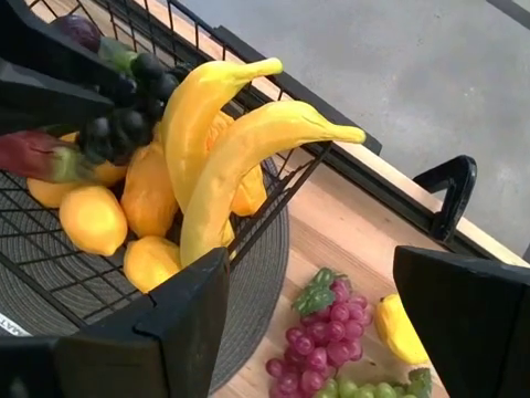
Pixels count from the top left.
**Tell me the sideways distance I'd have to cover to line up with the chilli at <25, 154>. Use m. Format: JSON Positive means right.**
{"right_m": -0.219}

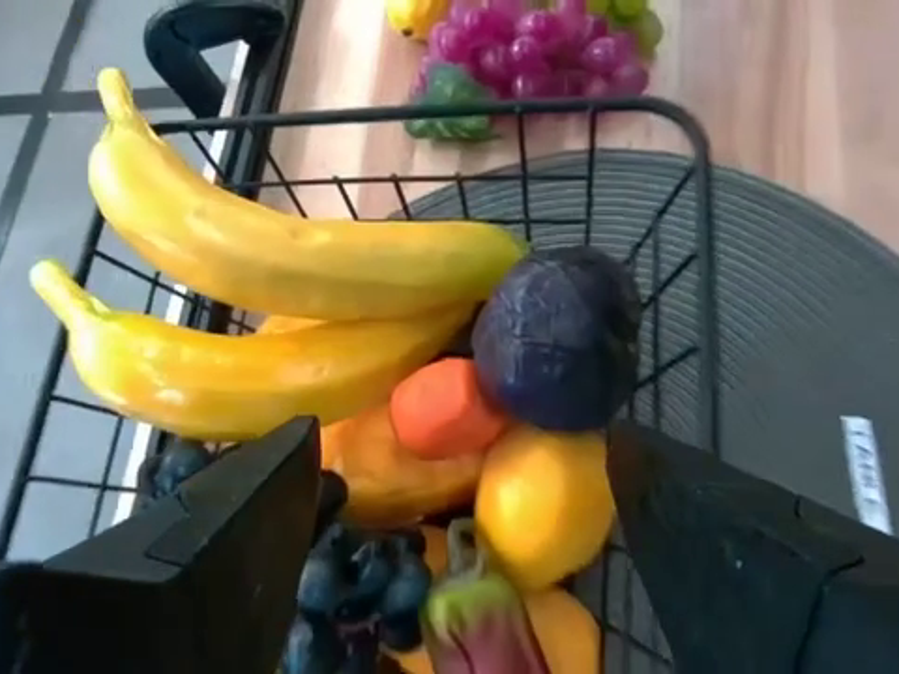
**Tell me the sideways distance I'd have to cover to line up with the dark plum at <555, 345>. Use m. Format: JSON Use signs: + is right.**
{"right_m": 0.030}

